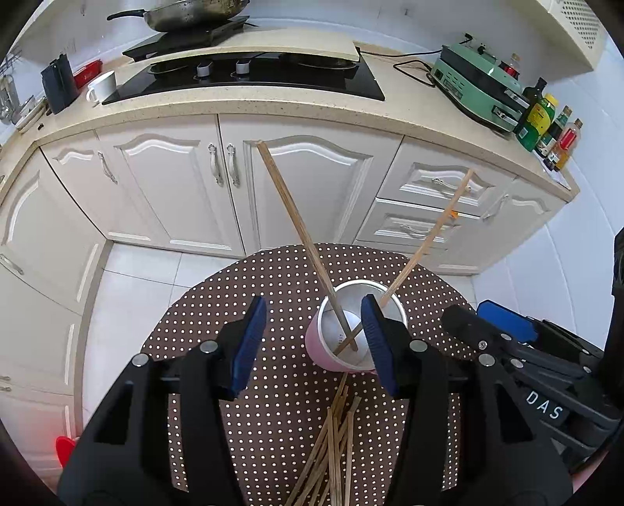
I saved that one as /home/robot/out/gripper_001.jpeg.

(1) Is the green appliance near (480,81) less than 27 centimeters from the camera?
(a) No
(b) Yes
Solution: a
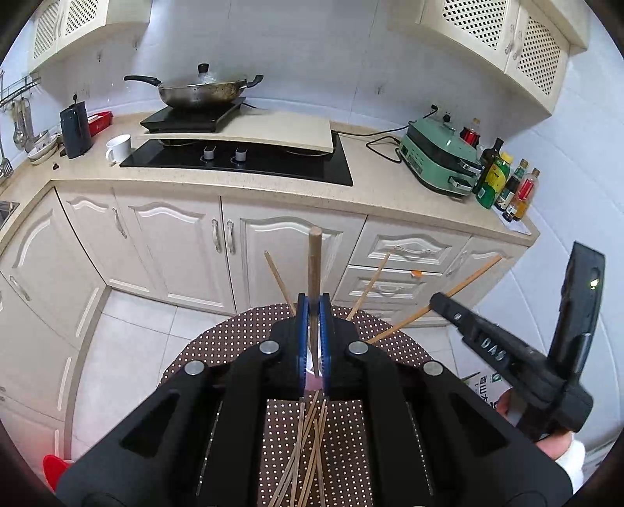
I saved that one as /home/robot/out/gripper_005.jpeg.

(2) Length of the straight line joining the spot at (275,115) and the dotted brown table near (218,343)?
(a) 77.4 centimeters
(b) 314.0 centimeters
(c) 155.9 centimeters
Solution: a
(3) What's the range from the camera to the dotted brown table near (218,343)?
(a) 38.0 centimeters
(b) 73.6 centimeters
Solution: a
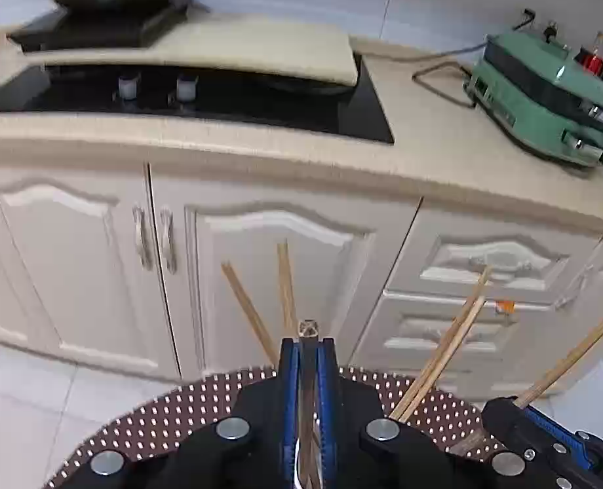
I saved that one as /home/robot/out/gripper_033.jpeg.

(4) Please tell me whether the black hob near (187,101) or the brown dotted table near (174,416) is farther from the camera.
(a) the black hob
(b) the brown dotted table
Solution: a
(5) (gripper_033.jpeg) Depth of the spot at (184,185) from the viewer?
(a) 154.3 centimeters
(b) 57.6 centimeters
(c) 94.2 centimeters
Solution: b
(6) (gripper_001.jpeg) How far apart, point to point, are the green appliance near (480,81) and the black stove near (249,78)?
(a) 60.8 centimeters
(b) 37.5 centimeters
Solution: a
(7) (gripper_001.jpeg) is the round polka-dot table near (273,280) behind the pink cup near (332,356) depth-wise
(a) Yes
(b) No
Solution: a
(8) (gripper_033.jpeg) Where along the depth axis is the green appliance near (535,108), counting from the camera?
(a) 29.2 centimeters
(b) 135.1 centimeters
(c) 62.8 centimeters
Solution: c
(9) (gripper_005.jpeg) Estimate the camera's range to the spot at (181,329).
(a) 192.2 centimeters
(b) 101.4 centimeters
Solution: b
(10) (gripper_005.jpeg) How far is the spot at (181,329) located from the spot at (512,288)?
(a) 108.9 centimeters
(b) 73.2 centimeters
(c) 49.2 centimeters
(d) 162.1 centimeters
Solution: d
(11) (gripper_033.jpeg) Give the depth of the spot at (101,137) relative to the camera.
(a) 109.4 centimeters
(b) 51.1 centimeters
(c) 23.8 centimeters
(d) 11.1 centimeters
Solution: b
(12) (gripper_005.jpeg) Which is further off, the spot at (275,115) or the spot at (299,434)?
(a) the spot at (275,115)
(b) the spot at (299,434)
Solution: a
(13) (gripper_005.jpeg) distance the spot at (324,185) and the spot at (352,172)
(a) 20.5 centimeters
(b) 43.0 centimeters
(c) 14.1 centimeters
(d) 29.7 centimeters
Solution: c
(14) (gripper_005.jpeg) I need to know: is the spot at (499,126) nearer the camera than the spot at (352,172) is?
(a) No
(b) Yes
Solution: a
